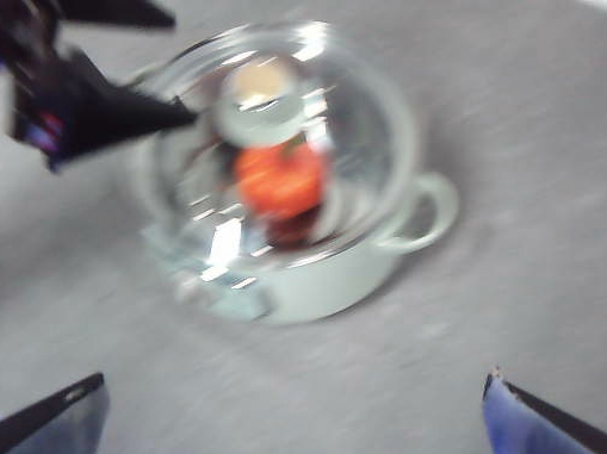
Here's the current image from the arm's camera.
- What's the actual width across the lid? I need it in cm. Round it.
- Around 22 cm
